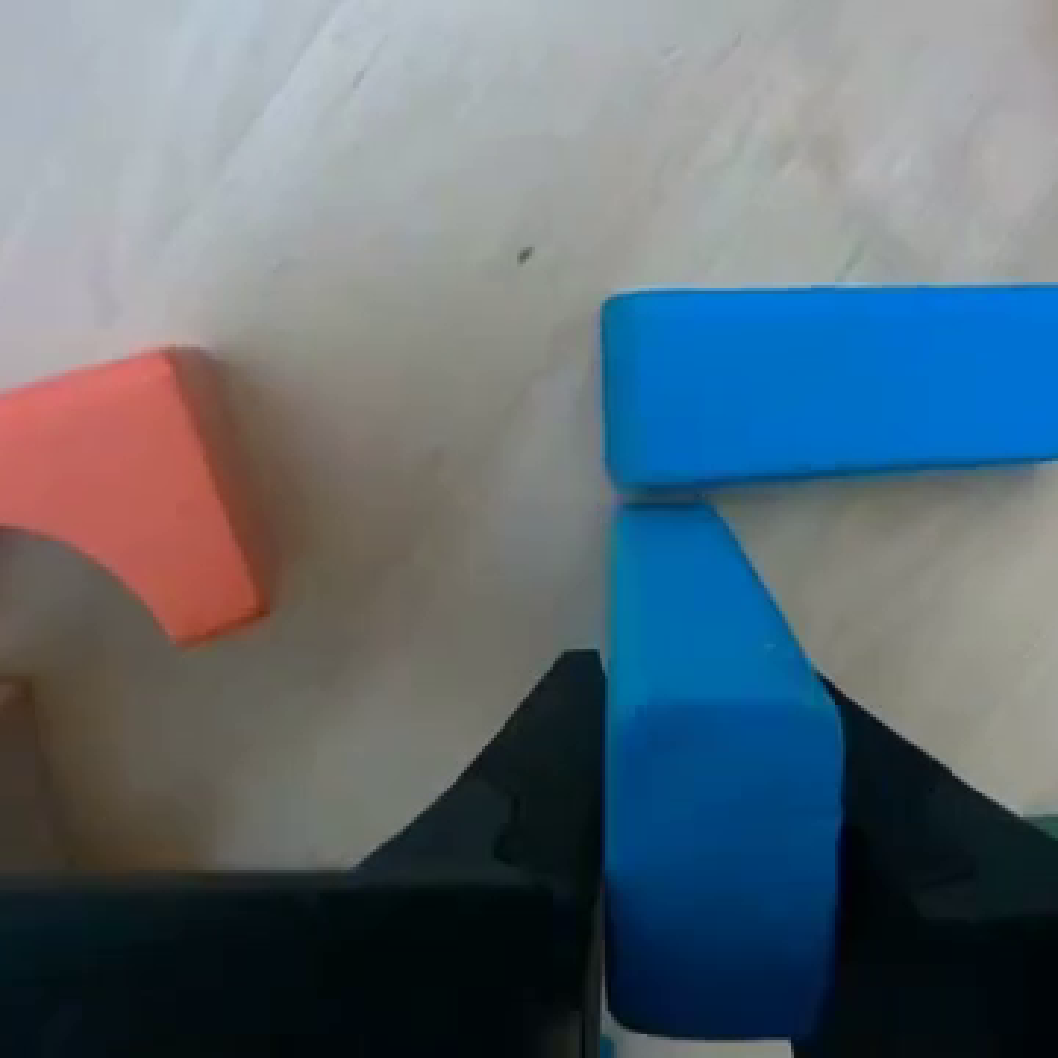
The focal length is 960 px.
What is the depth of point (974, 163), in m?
0.139
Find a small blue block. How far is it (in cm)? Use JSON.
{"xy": [830, 380], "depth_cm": 11.9}
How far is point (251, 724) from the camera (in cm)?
12.9
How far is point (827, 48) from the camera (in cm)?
13.0
